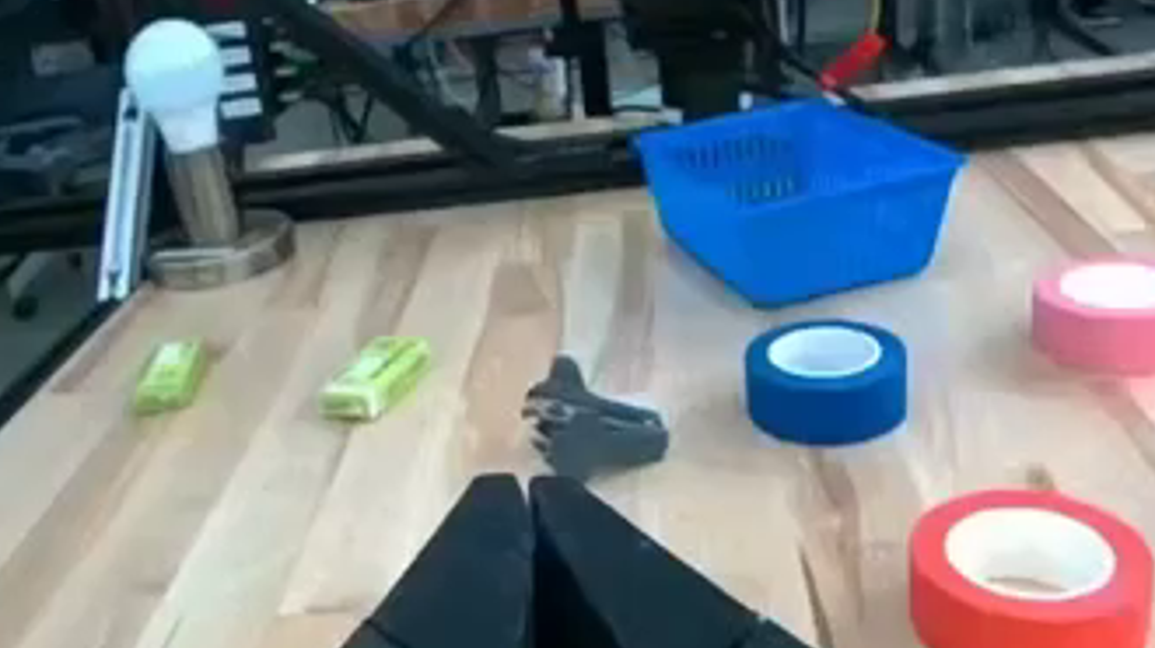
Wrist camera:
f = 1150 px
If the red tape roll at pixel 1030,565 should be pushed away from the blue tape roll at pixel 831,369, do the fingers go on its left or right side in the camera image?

Left.

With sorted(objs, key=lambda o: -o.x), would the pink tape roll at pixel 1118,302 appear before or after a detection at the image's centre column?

Before.

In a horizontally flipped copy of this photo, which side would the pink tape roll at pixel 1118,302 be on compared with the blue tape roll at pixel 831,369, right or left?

Left.

